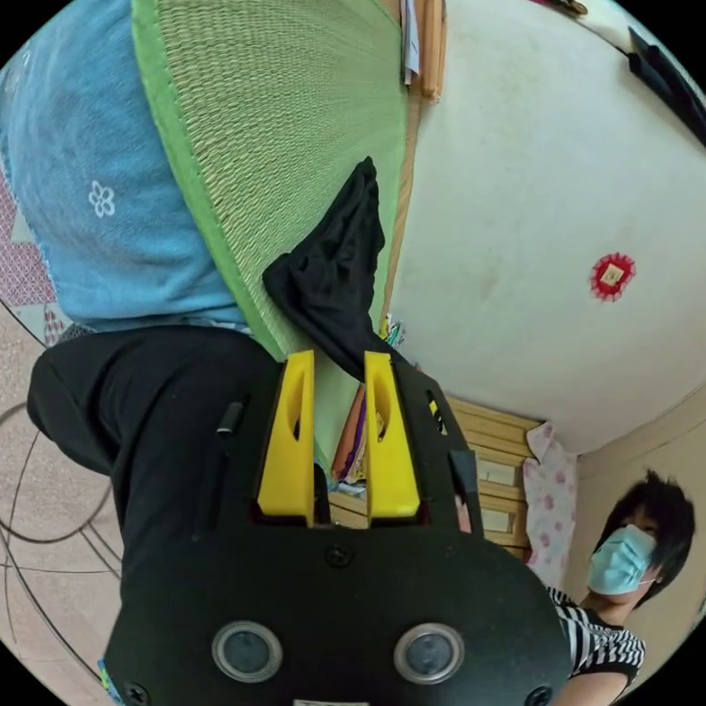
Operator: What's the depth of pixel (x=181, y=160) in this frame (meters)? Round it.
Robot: About 0.11 m
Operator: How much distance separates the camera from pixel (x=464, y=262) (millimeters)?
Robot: About 1222 mm
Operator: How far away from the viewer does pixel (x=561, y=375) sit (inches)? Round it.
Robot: About 64 in
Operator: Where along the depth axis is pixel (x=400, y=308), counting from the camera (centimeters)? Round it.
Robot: About 164 cm
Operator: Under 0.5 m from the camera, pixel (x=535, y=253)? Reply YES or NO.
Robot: NO
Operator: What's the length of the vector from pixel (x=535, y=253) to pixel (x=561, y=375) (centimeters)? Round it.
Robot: About 118 cm
